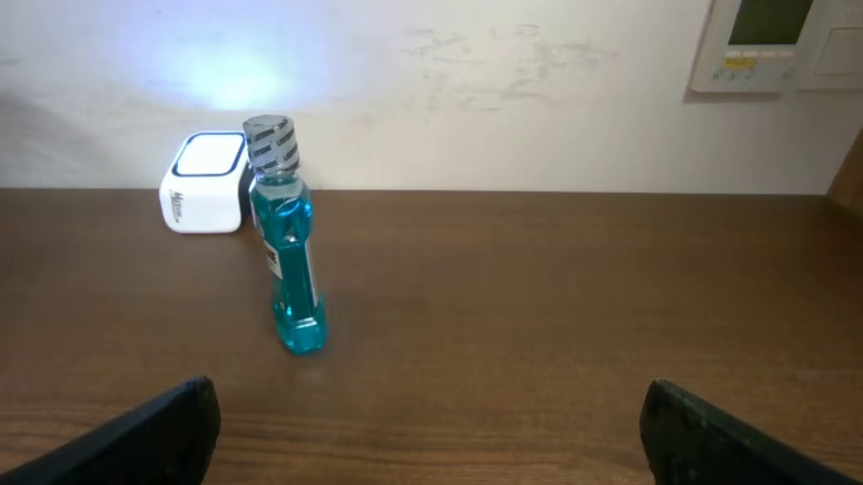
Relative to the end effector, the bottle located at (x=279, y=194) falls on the left.
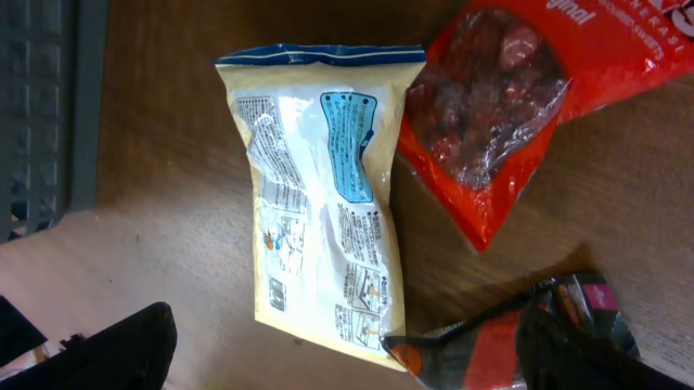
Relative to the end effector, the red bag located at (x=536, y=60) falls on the right.
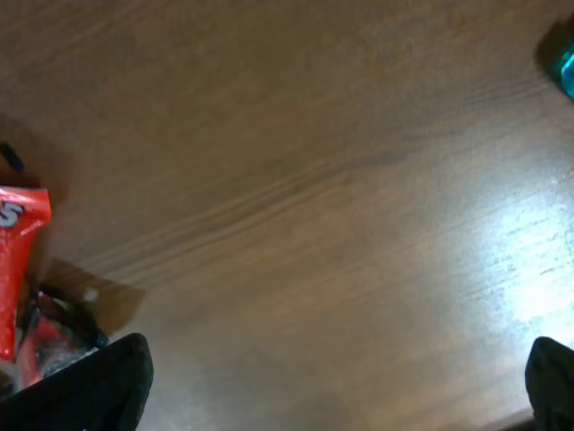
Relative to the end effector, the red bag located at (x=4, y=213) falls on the left.
